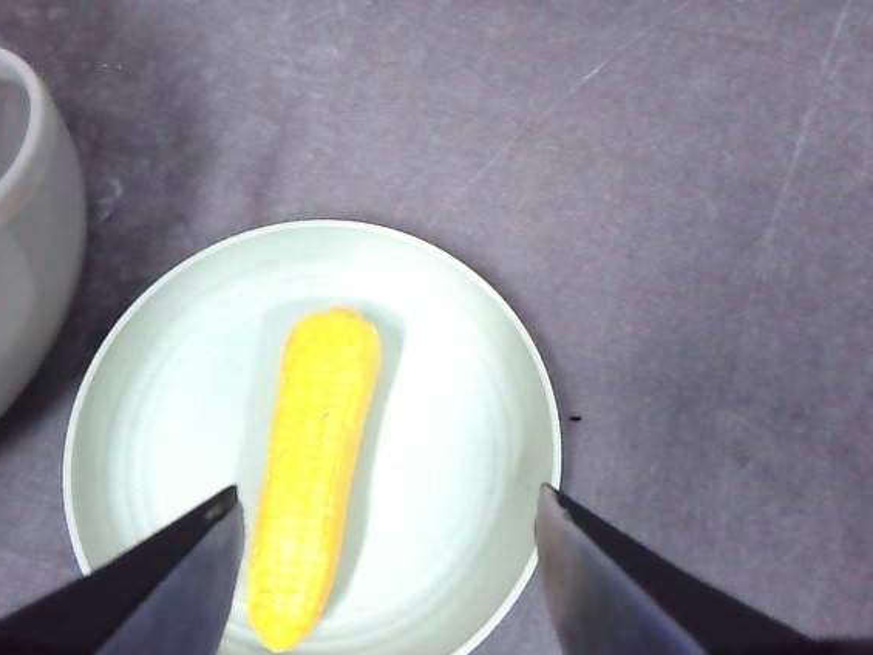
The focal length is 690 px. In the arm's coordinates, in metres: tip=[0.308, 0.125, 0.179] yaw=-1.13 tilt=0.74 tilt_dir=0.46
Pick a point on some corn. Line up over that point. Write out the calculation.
Corn: at (319, 471)
Going straight down, the gripper lands at: (393, 576)
Gap right in the image ≈ -0.028 m
Gap up in the image ≈ 0.034 m
Image right, in the arm's axes = (cos(yaw), sin(yaw)) = (cos(-1.13), sin(-1.13)) = (0.427, -0.904)
Image up, in the arm's axes = (-sin(yaw), cos(yaw)) = (0.904, 0.427)
Move = gap right * image right + gap up * image up = -0.028 * (0.427, -0.904) + 0.034 * (0.904, 0.427) = (0.019, 0.040) m
New position = tip + move = (0.308, 0.125) + (0.019, 0.040) = (0.327, 0.165) m
Distance to move = sqrt(0.019^2 + 0.040^2) = 0.044 m
Lined up before the move (within 0.02 m)? 0.044 >= 0.02, so no
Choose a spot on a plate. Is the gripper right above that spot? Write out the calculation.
Plate: at (164, 388)
Going straight down, the gripper lands at: (393, 576)
Gap right in the image ≈ -0.102 m
Gap up in the image ≈ 0.079 m
Image right, in the arm's axes = (cos(yaw), sin(yaw)) = (cos(-1.13), sin(-1.13)) = (0.427, -0.904)
Image up, in the arm's axes = (-sin(yaw), cos(yaw)) = (0.904, 0.427)
Move = gap right * image right + gap up * image up = -0.102 * (0.427, -0.904) + 0.079 * (0.904, 0.427) = (0.028, 0.126) m
New position = tip + move = (0.308, 0.125) + (0.028, 0.126) = (0.336, 0.251) m
Distance to move = sqrt(0.028^2 + 0.126^2) = 0.129 m
Lined up (within 0.02 m)? 0.129 >= 0.02, so no
